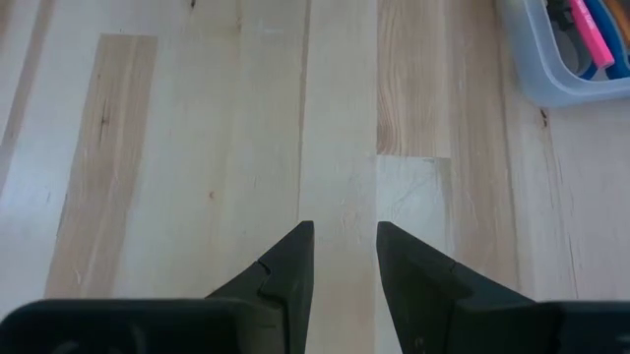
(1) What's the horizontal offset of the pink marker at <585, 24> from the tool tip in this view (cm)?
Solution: 13.8 right
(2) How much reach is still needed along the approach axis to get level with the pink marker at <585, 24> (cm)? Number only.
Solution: 9.9
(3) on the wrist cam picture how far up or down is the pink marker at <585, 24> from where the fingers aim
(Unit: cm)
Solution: 7.4 up
